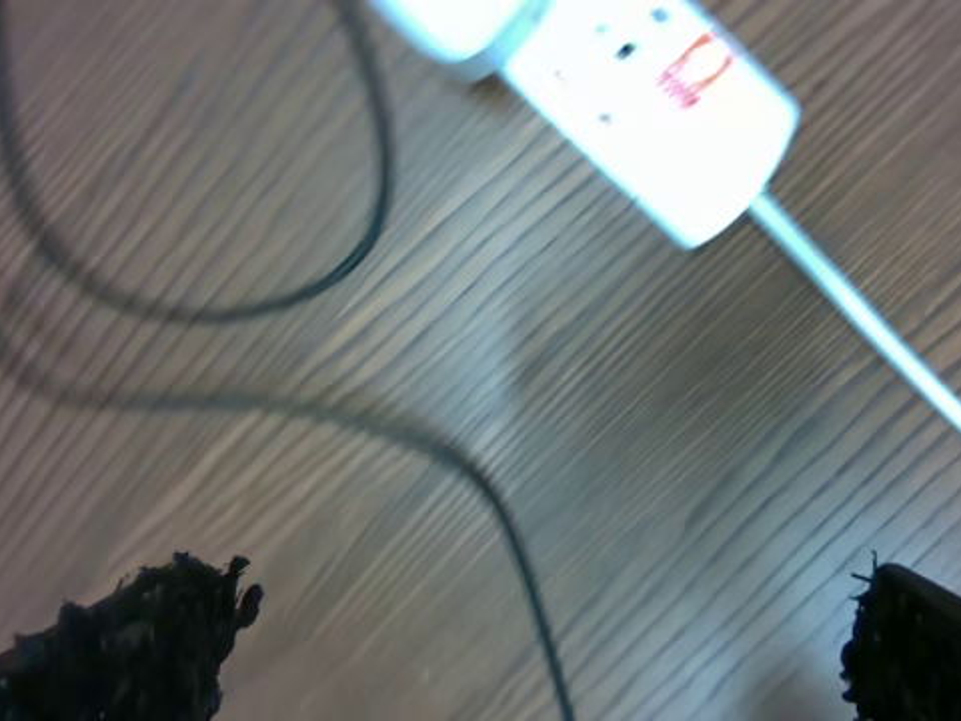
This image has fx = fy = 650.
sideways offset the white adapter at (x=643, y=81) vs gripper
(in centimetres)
3.2 centimetres to the right.
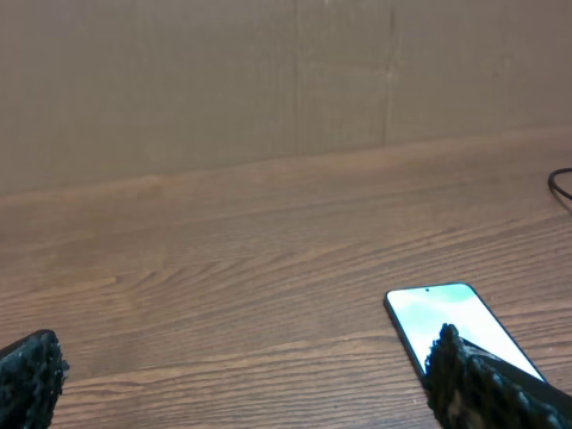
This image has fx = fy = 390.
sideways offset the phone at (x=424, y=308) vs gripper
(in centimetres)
14.1 centimetres to the right.
